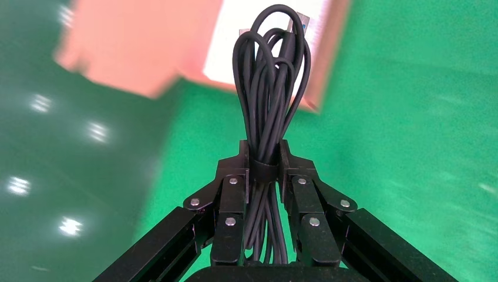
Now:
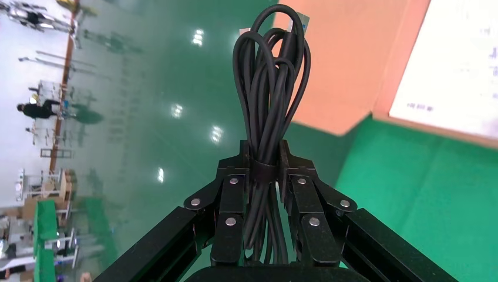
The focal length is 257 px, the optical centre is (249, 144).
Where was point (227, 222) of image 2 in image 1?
on the gripper
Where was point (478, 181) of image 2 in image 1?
hidden
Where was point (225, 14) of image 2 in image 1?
out of view
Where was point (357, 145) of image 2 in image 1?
[176, 109]
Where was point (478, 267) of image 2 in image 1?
hidden
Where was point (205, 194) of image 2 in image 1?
on the gripper
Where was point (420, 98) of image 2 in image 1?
[225, 57]
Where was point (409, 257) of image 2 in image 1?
on the gripper
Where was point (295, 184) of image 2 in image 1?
on the gripper
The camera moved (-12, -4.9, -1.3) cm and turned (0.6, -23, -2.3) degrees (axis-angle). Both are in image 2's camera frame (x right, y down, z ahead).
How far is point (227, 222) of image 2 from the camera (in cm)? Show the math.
Same point in image 1: it moves with the camera, so can't triangulate
Depth by eye ~ 9.5 cm
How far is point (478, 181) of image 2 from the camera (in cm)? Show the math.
Same point in image 1: hidden, so can't triangulate
Depth by eye ~ 29.6 cm
